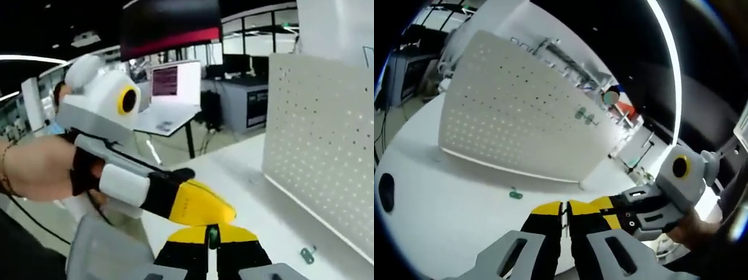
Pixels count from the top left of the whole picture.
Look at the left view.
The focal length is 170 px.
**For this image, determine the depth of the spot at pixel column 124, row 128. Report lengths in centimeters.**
Around 15.8 centimeters

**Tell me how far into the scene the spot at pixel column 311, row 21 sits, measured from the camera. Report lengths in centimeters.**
Around 148.4 centimeters

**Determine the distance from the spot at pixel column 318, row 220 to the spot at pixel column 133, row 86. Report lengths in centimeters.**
Around 47.3 centimeters

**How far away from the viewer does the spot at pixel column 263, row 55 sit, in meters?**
Around 3.435 meters

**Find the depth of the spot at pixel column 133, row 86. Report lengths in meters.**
Around 0.148 meters

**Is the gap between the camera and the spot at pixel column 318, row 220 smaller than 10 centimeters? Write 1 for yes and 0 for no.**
0

